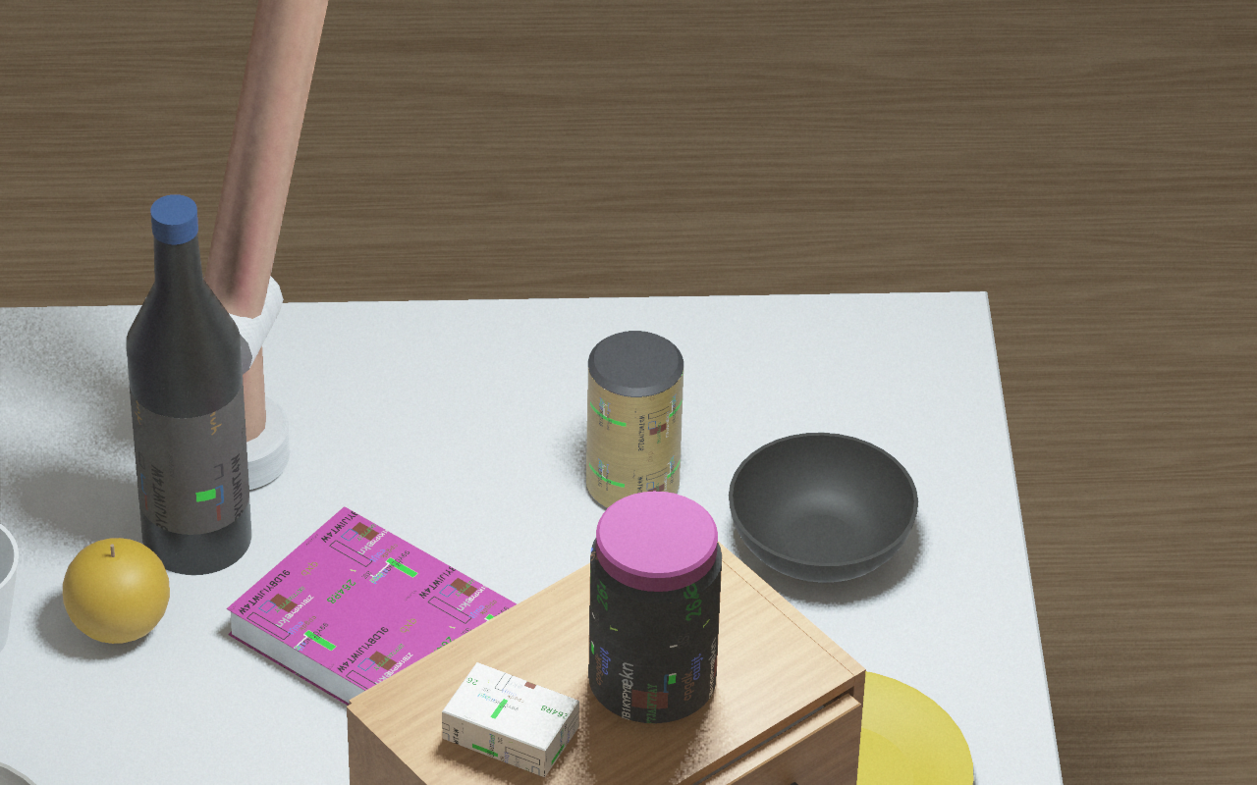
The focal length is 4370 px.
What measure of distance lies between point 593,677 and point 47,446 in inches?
27.14

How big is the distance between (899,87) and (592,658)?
90.11 inches

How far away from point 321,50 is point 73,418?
1708 mm

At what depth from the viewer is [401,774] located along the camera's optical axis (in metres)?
2.53

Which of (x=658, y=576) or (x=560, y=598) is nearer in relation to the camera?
(x=658, y=576)

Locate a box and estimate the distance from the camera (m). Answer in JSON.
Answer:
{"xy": [511, 719], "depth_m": 2.513}

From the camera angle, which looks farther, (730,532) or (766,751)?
(730,532)

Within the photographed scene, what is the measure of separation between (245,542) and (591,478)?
0.25 m

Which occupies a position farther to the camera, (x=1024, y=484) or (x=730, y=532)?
(x=1024, y=484)

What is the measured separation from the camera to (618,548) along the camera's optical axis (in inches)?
97.34

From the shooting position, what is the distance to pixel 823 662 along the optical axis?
2.58 metres

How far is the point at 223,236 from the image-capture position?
115.04 inches

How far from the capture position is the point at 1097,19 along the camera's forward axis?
190.70 inches

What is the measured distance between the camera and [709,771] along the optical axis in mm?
2529

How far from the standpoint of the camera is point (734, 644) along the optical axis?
2593mm

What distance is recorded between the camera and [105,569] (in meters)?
2.92

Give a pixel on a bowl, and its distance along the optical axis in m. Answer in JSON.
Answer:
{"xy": [823, 505], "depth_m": 3.061}

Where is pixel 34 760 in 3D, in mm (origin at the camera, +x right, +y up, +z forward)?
(-392, -243, 2882)

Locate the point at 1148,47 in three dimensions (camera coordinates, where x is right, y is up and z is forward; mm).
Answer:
(573, 380, 4809)
